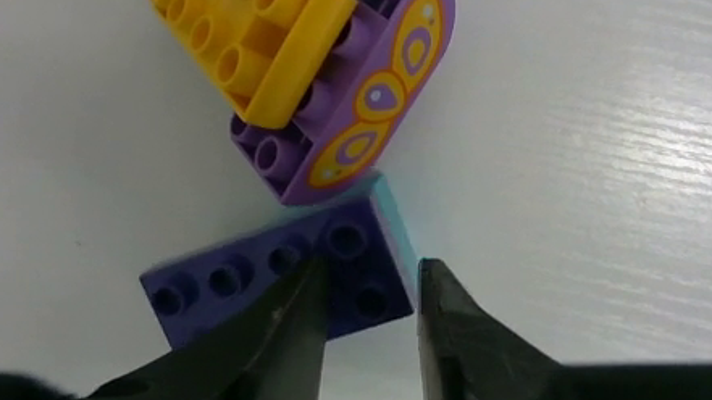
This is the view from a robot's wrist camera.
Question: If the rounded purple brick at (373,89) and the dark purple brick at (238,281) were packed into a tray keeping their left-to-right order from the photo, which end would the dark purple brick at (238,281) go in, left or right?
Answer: Left

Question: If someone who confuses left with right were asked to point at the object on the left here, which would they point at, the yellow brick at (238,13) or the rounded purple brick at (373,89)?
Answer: The rounded purple brick

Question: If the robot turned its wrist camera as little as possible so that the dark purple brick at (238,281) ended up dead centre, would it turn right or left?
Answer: Left

